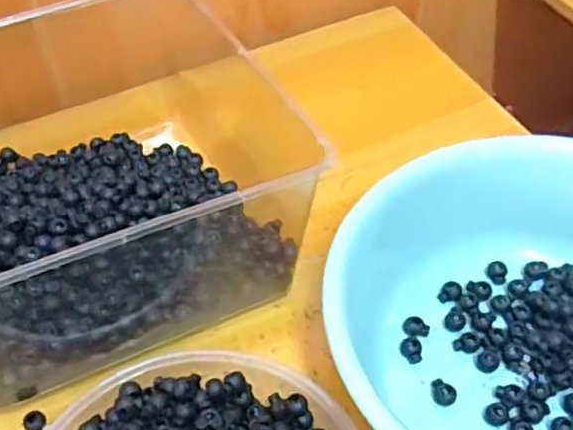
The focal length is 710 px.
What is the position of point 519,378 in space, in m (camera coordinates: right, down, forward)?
(0.167, 0.118, 0.514)

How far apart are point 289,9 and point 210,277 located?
399 millimetres

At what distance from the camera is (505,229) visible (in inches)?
22.86

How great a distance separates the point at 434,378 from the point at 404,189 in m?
0.142

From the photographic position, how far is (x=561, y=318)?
0.537 m

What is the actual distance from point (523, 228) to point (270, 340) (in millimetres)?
223

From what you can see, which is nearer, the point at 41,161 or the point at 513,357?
the point at 513,357

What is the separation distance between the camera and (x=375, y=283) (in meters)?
0.536

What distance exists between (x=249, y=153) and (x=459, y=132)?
0.219m

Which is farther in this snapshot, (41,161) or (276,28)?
(276,28)

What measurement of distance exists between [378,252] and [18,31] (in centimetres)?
41.6

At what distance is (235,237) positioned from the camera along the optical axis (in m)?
0.578

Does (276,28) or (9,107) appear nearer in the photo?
(9,107)

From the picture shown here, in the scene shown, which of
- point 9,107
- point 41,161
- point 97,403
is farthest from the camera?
point 9,107

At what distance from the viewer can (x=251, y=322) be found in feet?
1.858

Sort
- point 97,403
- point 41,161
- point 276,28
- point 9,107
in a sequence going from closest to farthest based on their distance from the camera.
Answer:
point 97,403 < point 41,161 < point 9,107 < point 276,28

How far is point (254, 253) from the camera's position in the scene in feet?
1.835

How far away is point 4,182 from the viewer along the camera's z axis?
0.631m

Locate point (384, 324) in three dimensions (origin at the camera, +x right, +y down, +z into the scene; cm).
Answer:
(7.3, 8.3, 53.5)

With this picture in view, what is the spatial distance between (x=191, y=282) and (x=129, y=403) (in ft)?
0.362

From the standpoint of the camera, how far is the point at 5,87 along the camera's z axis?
2.350 feet

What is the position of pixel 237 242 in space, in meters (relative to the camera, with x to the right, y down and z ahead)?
(-0.040, 0.023, 0.571)

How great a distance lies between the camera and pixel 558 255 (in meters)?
0.580
